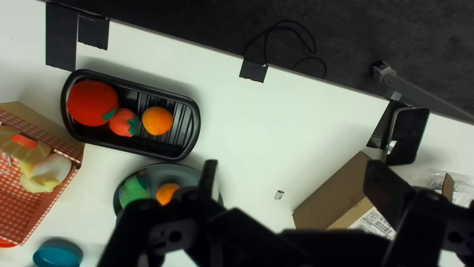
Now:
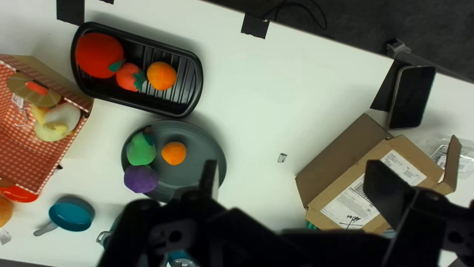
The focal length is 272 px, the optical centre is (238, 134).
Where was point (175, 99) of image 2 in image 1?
[171, 141]
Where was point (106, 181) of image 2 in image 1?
[95, 223]
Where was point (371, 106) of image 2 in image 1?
[367, 145]
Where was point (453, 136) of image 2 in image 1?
[446, 174]
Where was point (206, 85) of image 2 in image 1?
[203, 127]
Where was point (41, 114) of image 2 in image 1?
[28, 166]
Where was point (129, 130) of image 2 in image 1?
[122, 174]
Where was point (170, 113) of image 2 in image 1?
[165, 156]
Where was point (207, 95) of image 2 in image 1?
[204, 137]
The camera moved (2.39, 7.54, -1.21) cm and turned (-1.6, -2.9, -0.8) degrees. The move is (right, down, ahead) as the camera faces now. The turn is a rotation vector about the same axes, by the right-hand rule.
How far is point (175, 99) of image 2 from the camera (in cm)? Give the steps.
Same point in image 1: (171, 141)
Lens distortion: small
With the camera's turn undone = (171, 141) rotated by (1.6, 2.9, 0.8) degrees = (185, 133)
Shift in y = 133 - 99 = 34 px
Pixels from centre = 133 - 134 = -1 px
Depth = (focal length * move down - pixels from centre * move ahead) / shift = (272 * 7.54 - (-1) * (-1.21)) / 34 = (2050.88 - 1.21) / 34 = 2049.67 / 34 = 60.3 cm
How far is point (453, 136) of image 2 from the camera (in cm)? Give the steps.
Same point in image 1: (446, 174)
Lens distortion: small
With the camera's turn undone = (446, 174) rotated by (1.6, 2.9, 0.8) degrees = (467, 171)
Shift in y = 171 - 136 = 35 px
Pixels from centre = 171 - 134 = 37 px
Depth = (focal length * move down - pixels from centre * move ahead) / shift = (272 * 7.54 - 37 * (-1.21)) / 35 = (2050.88 - (-44.77)) / 35 = 2095.65 / 35 = 59.9 cm
